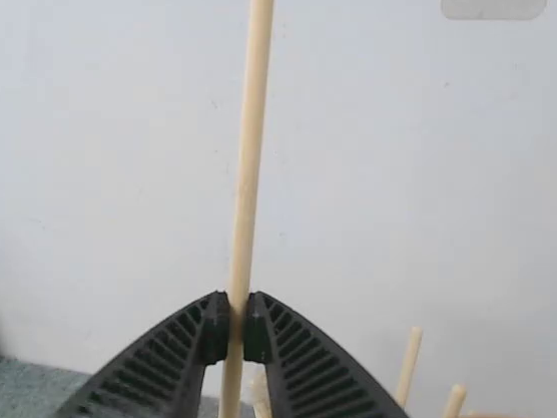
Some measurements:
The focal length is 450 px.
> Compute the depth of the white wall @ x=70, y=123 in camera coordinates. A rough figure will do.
0.36 m.
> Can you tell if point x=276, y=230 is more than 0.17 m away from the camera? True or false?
True.
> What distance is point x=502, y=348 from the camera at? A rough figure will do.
0.36 m.
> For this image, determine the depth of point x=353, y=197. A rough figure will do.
0.33 m.
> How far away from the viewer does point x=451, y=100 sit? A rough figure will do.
0.29 m.
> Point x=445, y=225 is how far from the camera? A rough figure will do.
0.32 m.
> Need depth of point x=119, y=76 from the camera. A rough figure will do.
0.33 m.
